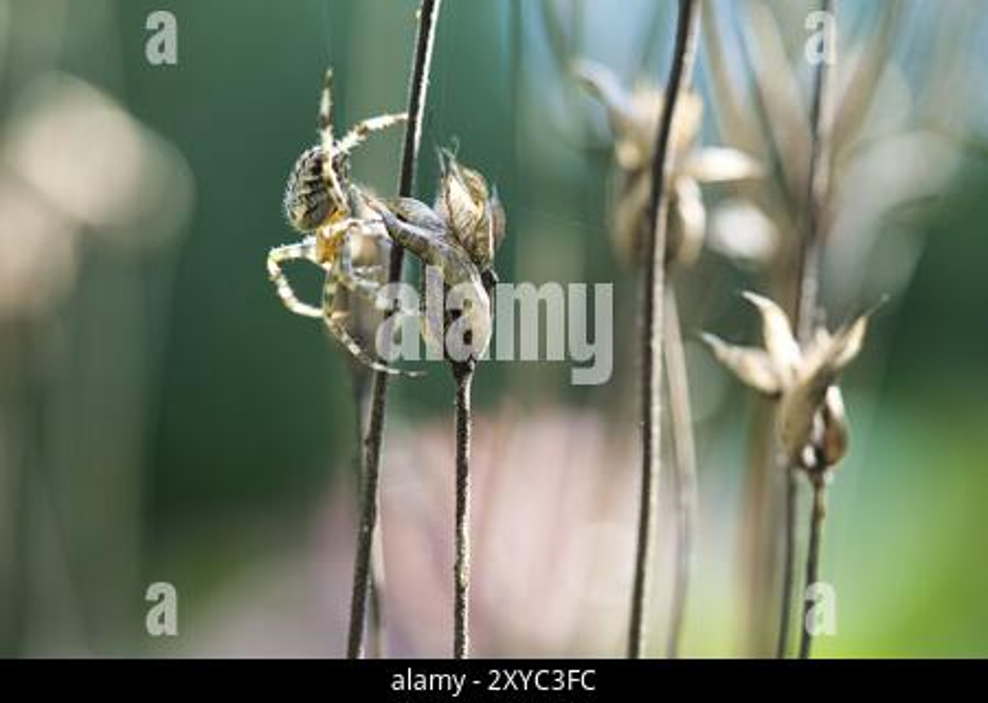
Which lies at a shorter distance from the camera: the spider at (332, 225) or point (754, 473)?
the spider at (332, 225)

As seen in the photo, which lies farther from the camera: point (841, 280) or the dried seed pod at (470, 209)?
point (841, 280)

Check whether the distance from the camera to the dried flower head at (453, 253) exceeds 400mm.
no

